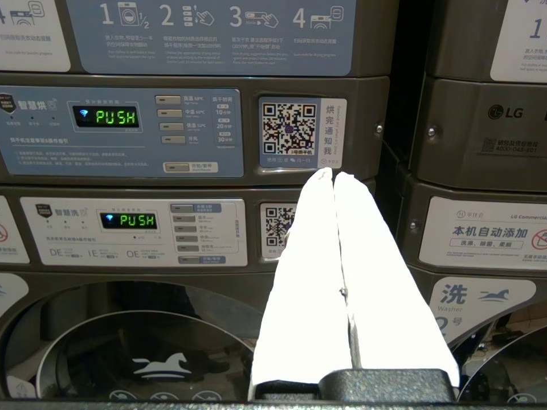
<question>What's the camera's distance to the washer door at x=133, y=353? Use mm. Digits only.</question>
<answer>646</answer>
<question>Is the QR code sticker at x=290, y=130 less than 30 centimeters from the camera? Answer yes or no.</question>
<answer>no</answer>
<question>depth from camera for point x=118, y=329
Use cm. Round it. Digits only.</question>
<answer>62</answer>
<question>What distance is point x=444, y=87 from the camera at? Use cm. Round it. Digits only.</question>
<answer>42</answer>
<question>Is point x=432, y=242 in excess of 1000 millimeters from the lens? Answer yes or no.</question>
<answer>no</answer>
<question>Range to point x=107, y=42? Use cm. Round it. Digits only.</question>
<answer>40</answer>
